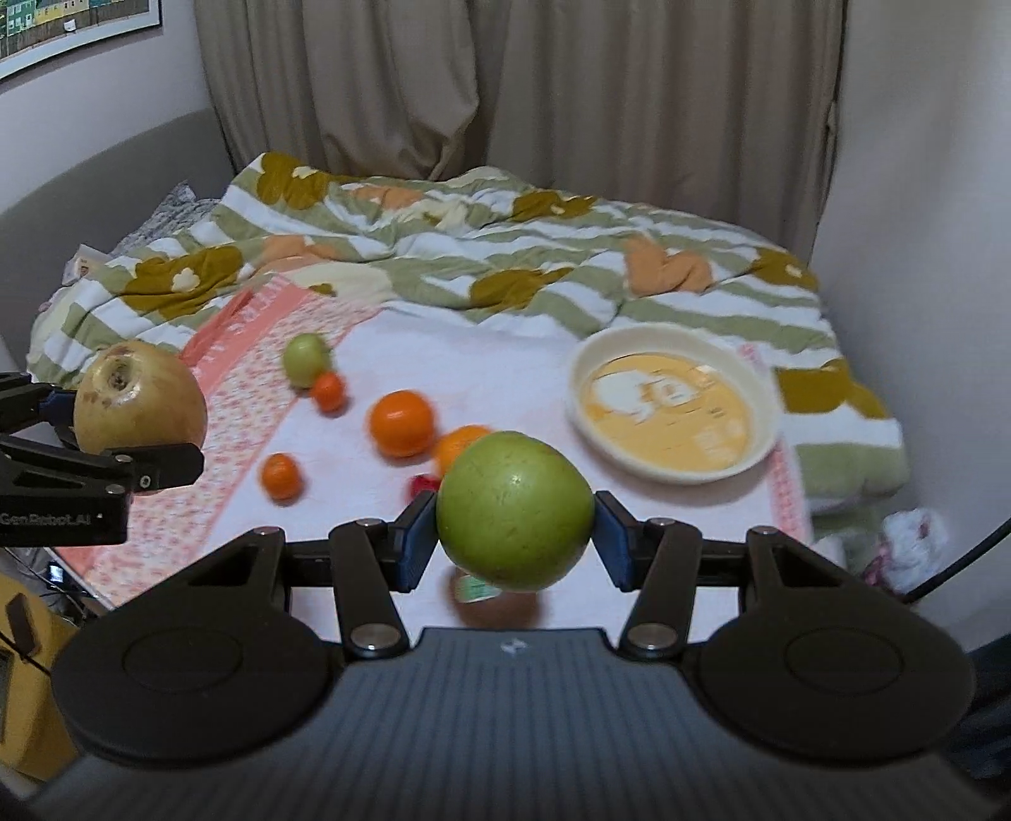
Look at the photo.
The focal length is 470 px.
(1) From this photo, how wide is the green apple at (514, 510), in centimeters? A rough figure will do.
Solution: 4 cm.
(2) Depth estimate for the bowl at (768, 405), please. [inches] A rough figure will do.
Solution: 15 in.
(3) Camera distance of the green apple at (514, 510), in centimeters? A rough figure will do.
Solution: 12 cm.
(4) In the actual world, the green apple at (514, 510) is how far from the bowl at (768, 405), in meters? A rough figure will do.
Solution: 0.36 m.
